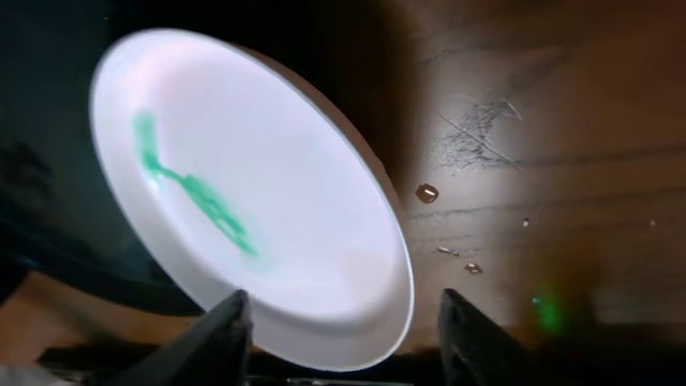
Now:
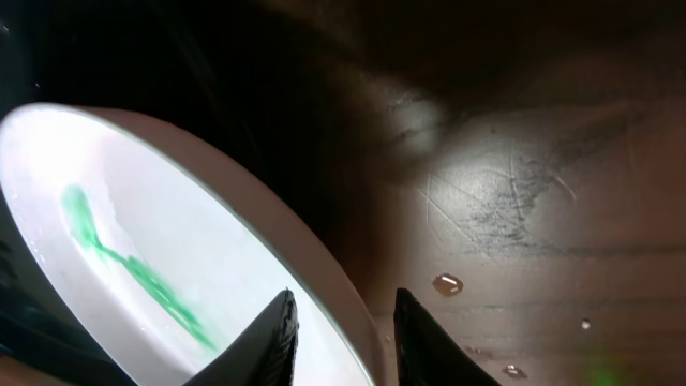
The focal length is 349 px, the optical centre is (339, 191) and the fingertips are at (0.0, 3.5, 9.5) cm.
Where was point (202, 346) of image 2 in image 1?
[242, 254]
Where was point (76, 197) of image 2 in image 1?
[143, 122]
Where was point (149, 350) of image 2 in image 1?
[190, 262]
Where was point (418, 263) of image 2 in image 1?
[407, 175]
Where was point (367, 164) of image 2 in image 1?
[372, 92]
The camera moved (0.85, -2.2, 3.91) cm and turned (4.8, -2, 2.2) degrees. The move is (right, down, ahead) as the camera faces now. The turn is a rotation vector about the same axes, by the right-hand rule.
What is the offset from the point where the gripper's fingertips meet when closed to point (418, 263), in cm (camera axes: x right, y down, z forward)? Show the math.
Same point in image 1: (407, 175)
Lens distortion: small
Corrected for the turn = (407, 175) rotated by (-4.8, 2, -2.2) degrees = (420, 201)
Disparity in y = 201 − 263 = -62 px
Pixels from centre = 201 − 191 = 10 px
Depth = (focal length × move down − pixels from centre × move ahead) / disparity = (349 × (-2.2) − 10 × 3.91) / (-62) = (-767.8 − 39.1) / (-62) = -806.9 / (-62) = 13.0 cm
Right of the camera = (x − centre x) × depth / focal length = (418 − 339) × 13.0 / 349 = 2.9 cm
Down from the camera = (y − centre y) × depth / focal length = (263 − 191) × 13.0 / 349 = 2.7 cm
Offset = (right, down, depth) − fingertips = (2.9, 2.7, 13.0) − (0.0, 3.5, 9.5) = (2.9, -0.8, 3.5) cm
Between the fingers? no
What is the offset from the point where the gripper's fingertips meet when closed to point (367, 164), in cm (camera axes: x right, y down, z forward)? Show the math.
Same point in image 1: (372, 92)
Lens distortion: small
Corrected for the turn = (372, 92) rotated by (-4.8, 2, -2.2) degrees = (380, 121)
Disparity in y = 121 − 164 = -43 px
Pixels from centre = 121 − 191 = -70 px
Depth = (focal length × move down − pixels from centre × move ahead) / disparity = (349 × (-2.2) − (-70) × 3.91) / (-43) = (-767.8 − (-273.7)) / (-43) = -494.1 / (-43) = 11.5 cm
Right of the camera = (x − centre x) × depth / focal length = (367 − 339) × 11.5 / 349 = 0.9 cm
Down from the camera = (y − centre y) × depth / focal length = (164 − 191) × 11.5 / 349 = -0.9 cm
Offset = (right, down, depth) − fingertips = (0.9, -0.9, 11.5) − (0.0, 3.5, 9.5) = (0.9, -4.4, 2.0) cm
Between the fingers? no
